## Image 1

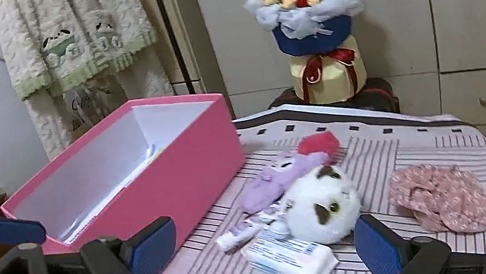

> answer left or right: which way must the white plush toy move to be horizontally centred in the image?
left
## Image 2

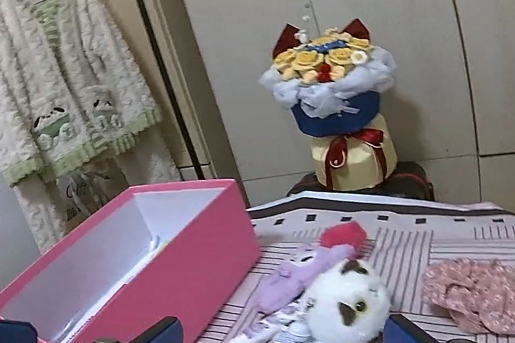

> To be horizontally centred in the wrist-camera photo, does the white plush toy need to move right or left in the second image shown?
left
